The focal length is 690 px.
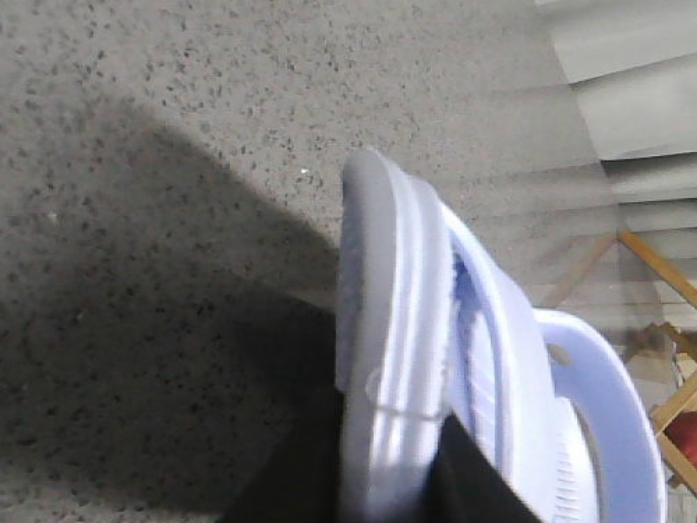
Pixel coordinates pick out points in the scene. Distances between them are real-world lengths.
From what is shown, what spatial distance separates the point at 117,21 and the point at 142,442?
0.372 feet

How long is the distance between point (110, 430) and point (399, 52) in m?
0.24

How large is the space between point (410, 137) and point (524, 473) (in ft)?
0.80

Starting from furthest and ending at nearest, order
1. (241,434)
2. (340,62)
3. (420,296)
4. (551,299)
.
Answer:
(551,299) → (340,62) → (241,434) → (420,296)

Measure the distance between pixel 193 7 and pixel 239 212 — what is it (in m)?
0.07

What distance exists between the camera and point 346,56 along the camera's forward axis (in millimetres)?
296

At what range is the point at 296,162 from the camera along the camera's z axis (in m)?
0.26

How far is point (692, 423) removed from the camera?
2.782 feet

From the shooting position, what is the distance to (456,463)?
8.9cm

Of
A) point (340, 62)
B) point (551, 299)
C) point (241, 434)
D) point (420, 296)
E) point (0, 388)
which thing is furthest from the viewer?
point (551, 299)

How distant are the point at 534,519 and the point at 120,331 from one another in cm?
13.4

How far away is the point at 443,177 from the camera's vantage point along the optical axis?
0.39m

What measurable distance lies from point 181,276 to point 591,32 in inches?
21.60

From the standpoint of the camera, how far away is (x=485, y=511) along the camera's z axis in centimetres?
7.8

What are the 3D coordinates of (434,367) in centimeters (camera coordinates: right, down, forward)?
(1.2, 1.5, 9.5)

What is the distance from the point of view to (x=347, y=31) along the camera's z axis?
298 mm

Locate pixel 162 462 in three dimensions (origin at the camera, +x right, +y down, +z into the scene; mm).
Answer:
(-51, 55, 194)

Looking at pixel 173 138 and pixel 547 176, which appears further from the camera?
pixel 547 176

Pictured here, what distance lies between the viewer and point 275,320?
24.3 centimetres

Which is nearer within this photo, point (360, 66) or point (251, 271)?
point (251, 271)

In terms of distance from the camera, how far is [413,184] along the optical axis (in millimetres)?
119

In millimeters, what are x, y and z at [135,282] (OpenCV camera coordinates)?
(-57, 6, 189)
